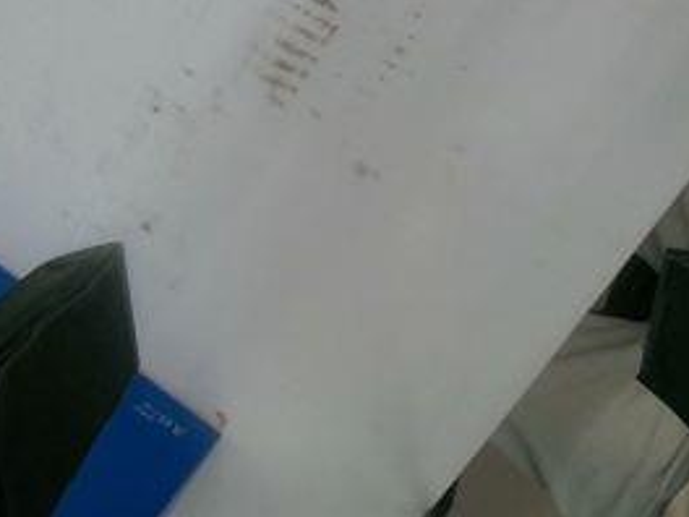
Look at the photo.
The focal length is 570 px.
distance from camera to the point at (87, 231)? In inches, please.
14.6 in
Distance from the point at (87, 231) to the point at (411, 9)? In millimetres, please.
251 mm
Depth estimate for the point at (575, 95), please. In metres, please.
0.336 m
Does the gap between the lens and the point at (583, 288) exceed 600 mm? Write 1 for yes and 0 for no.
0
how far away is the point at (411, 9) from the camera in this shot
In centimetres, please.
33.8 cm
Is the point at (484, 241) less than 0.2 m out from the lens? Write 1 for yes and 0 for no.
0
